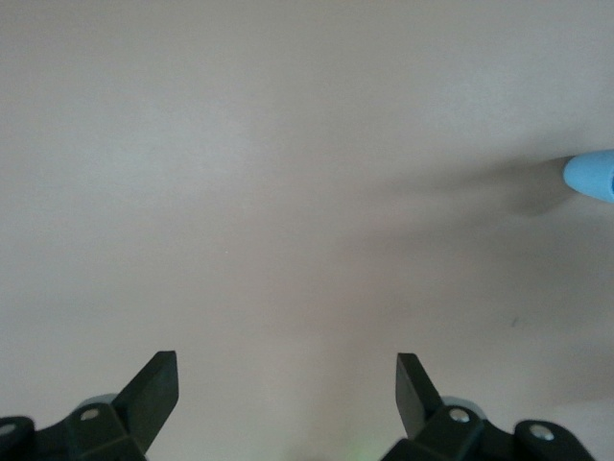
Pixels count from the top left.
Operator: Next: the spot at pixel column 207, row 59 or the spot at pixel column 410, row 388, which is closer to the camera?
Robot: spot at pixel column 410, row 388
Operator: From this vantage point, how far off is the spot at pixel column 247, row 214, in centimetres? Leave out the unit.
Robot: 59.0
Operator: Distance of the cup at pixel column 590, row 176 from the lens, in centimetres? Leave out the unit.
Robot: 51.0
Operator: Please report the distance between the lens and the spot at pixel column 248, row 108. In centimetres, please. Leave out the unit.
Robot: 55.9
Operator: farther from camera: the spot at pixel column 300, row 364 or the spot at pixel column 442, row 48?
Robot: spot at pixel column 300, row 364
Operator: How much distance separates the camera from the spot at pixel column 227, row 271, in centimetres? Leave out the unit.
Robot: 60.8
